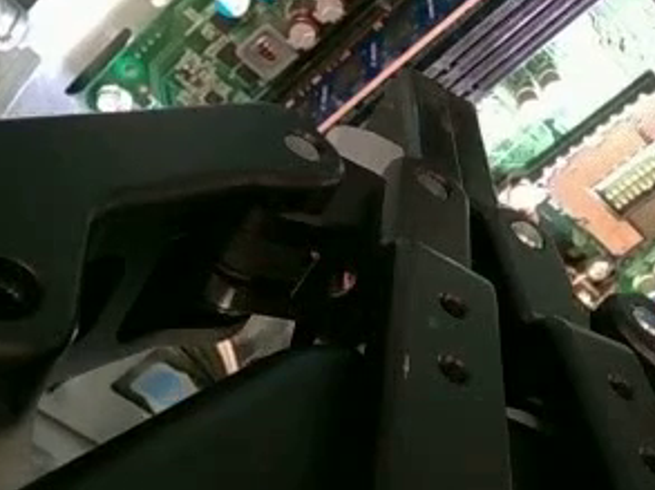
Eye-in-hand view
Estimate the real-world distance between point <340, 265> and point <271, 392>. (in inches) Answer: About 1.3 in, straight-line.
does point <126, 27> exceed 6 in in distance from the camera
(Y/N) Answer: Y
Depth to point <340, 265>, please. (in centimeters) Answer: Point <340, 265> sits about 11.3 cm away.
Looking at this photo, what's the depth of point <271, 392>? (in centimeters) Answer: The depth is 8.2 cm.
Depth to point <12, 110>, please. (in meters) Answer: Estimated at 0.232 m.
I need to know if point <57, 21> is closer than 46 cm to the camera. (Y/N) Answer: Y
